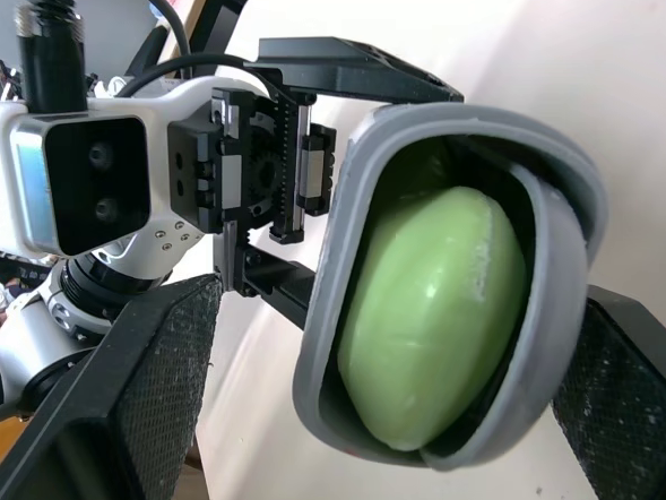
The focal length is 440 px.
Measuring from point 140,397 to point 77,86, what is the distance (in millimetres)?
116

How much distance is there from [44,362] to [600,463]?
1.057 feet

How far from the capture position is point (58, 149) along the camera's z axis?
12.2cm

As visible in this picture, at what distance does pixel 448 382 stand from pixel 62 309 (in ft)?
0.971

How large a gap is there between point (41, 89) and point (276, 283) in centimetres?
9.3

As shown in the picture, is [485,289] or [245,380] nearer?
[485,289]

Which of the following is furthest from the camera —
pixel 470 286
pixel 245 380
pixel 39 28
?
pixel 245 380

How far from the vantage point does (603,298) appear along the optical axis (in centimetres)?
7.2

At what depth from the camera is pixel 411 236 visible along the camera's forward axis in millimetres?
68

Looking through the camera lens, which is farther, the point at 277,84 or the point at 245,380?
the point at 245,380

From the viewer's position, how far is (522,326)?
6.3 centimetres

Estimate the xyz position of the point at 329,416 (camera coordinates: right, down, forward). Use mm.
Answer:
(-1, 29, 75)

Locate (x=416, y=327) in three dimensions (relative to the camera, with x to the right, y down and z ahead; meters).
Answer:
(0.012, 0.011, 0.063)

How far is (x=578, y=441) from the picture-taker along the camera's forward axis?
0.244ft

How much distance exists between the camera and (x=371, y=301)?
0.223 feet

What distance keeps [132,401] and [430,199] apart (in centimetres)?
5.2

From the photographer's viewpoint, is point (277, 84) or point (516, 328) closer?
point (516, 328)

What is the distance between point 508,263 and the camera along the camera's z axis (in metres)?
0.064

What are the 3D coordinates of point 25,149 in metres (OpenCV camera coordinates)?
(-0.086, -0.028, 0.120)

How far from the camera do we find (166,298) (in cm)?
7.5

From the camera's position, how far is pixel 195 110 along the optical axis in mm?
168

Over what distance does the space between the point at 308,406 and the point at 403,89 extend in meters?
0.079

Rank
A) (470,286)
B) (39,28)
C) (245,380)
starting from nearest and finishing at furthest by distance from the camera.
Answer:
(470,286) → (39,28) → (245,380)
